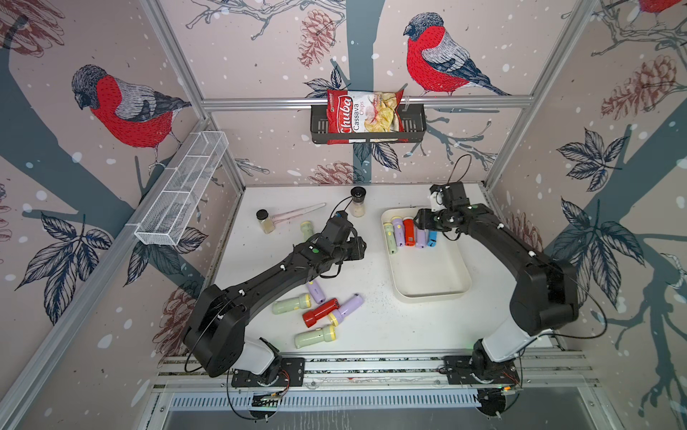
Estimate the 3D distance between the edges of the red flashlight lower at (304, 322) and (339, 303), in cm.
12.3
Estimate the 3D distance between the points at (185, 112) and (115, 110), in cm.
27.8
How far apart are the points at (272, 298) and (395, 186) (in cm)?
90.7
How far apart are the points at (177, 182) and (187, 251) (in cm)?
25.1
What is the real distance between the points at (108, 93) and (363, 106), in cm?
67.4
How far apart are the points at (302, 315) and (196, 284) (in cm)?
42.5
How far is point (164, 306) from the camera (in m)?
0.780
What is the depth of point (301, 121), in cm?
102.2
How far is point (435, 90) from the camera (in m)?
0.946
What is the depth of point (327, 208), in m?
1.159
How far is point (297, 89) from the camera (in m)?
0.932
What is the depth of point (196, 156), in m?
0.889
